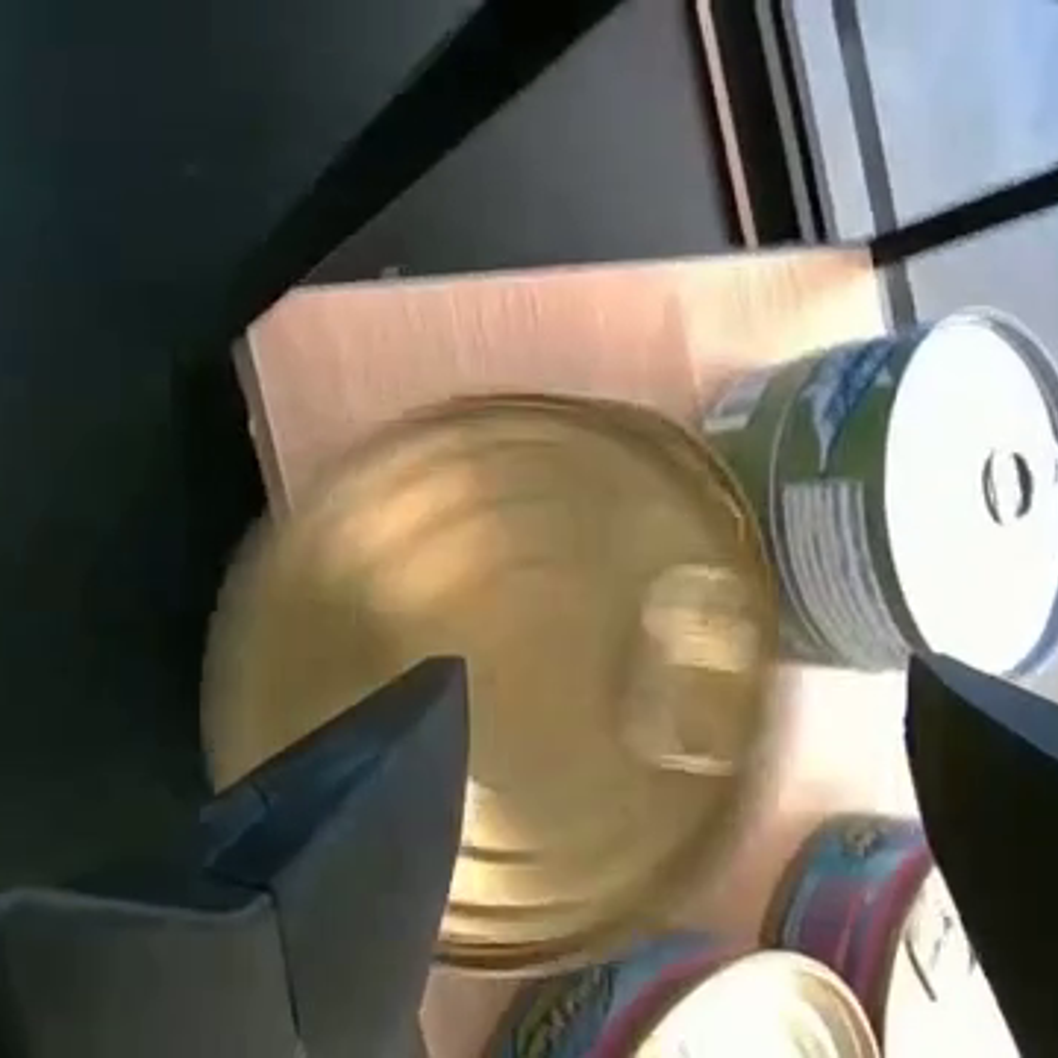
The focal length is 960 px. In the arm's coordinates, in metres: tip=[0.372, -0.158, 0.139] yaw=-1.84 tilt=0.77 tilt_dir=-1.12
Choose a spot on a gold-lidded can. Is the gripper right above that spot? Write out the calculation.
Gold-lidded can: at (521, 539)
Going straight down, the gripper lands at: (290, 666)
Error right in the picture ~ 0.015 m
Error up in the picture ~ 0.025 m
Picture right, in the arm's axes = (cos(yaw), sin(yaw)) = (cos(-1.84), sin(-1.84)) = (-0.266, -0.964)
Picture up, in the arm's axes = (-sin(yaw), cos(yaw)) = (0.964, -0.266)
Move = error right * picture right + error up * picture up = 0.015 * (-0.266, -0.964) + 0.025 * (0.964, -0.266) = (0.020, -0.021) m
New position = tip + move = (0.372, -0.158) + (0.020, -0.021) = (0.392, -0.179) m
Distance to move = sqrt(0.020**2 + (-0.021)**2) = 0.029 m
Lined up (within 0.02 m)? 0.029 >= 0.02, so no
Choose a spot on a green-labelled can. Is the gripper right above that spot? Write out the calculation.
Green-labelled can: at (900, 445)
Going straight down, the gripper lands at: (290, 666)
Error right in the picture ~ 0.086 m
Error up in the picture ~ 0.046 m
Picture right, in the arm's axes = (cos(yaw), sin(yaw)) = (cos(-1.84), sin(-1.84)) = (-0.266, -0.964)
Picture up, in the arm's axes = (-sin(yaw), cos(yaw)) = (0.964, -0.266)
Move = error right * picture right + error up * picture up = 0.086 * (-0.266, -0.964) + 0.046 * (0.964, -0.266) = (0.021, -0.095) m
New position = tip + move = (0.372, -0.158) + (0.021, -0.095) = (0.393, -0.253) m
Distance to move = sqrt(0.021**2 + (-0.095)**2) = 0.097 m
Lined up (within 0.02 m)? 0.097 >= 0.02, so no
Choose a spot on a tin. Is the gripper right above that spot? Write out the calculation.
Tin: at (692, 997)
Going straight down, the gripper lands at: (290, 666)
Error right in the picture ~ 0.051 m
Error up in the picture ~ -0.061 m
Picture right, in the arm's axes = (cos(yaw), sin(yaw)) = (cos(-1.84), sin(-1.84)) = (-0.266, -0.964)
Picture up, in the arm's axes = (-sin(yaw), cos(yaw)) = (0.964, -0.266)
Move = error right * picture right + error up * picture up = 0.051 * (-0.266, -0.964) + (-0.061) * (0.964, -0.266) = (-0.072, -0.033) m
New position = tip + move = (0.372, -0.158) + (-0.072, -0.033) = (0.300, -0.191) m
Distance to move = sqrt((-0.072)**2 + (-0.033)**2) = 0.079 m
Lined up (within 0.02 m)? 0.079 >= 0.02, so no
